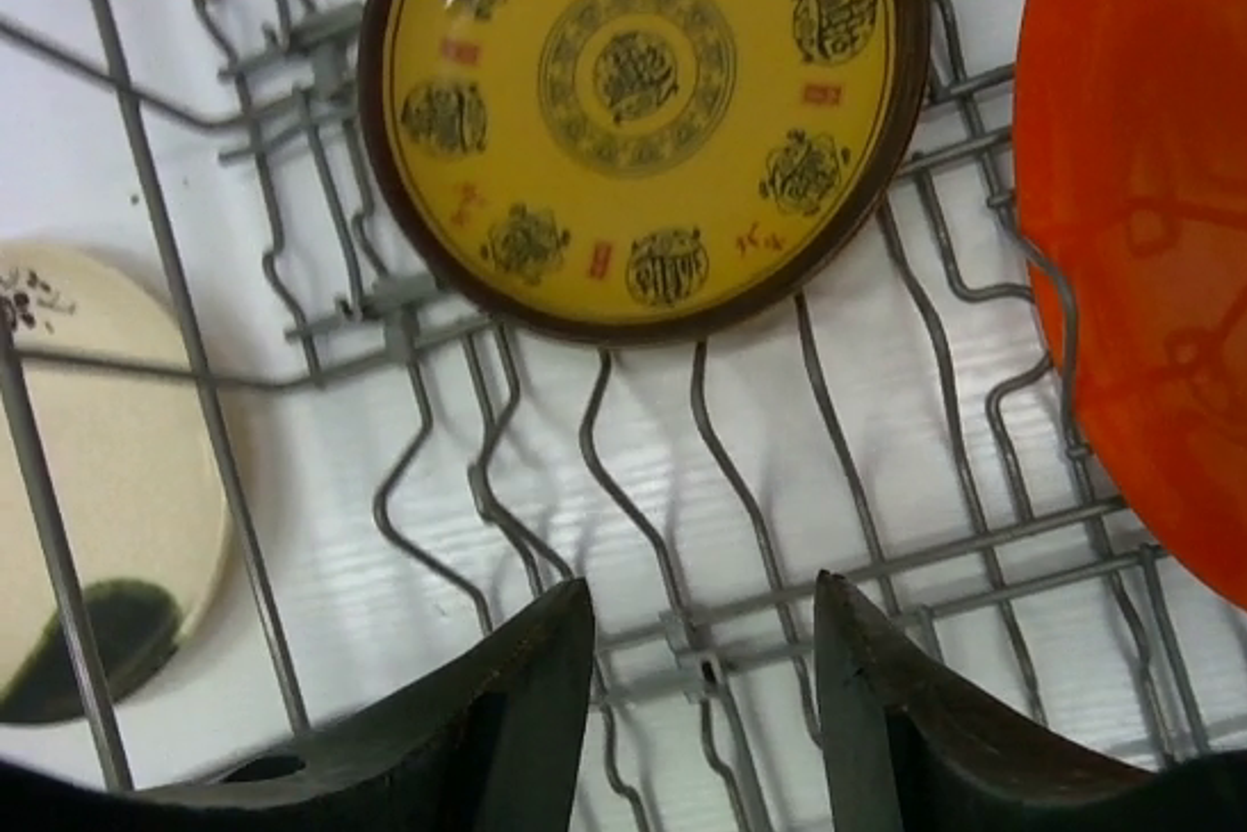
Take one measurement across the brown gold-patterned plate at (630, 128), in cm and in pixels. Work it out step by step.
Actual size: about 14.3 cm
Edge pixels: (365, 136), (908, 136)
Size in the image = 908 - 365 = 543 px
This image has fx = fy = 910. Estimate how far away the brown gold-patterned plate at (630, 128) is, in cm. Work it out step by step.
Distance from the camera = focal length * actual size / size in the image = 910 * 14.3 / 543 = 24.0 cm
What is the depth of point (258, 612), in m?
0.28
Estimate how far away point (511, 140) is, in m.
0.24
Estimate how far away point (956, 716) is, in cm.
8.8
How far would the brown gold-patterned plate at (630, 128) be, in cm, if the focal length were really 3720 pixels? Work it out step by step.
Distance from the camera = focal length * actual size / size in the image = 3720 * 14.3 / 543 = 98.0 cm
